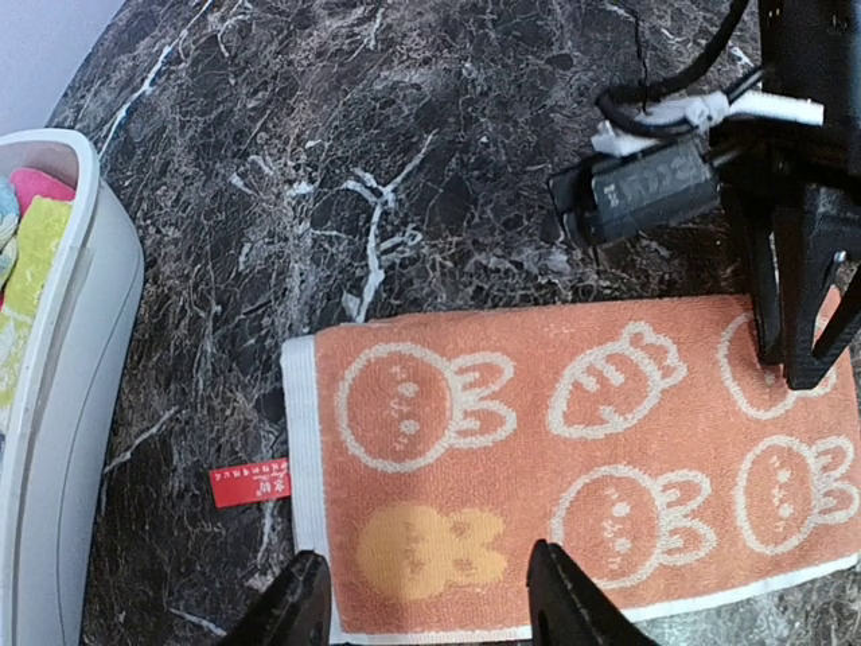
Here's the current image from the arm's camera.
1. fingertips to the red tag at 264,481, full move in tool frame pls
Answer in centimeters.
Left by 7.2 centimeters / down by 5.5 centimeters / forward by 8.4 centimeters.
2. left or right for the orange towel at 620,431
Right.
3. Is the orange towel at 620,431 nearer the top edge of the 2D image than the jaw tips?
Yep.
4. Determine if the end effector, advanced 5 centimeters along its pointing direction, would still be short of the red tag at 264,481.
Yep.
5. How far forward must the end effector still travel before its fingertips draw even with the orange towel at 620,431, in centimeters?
7.0 centimeters.
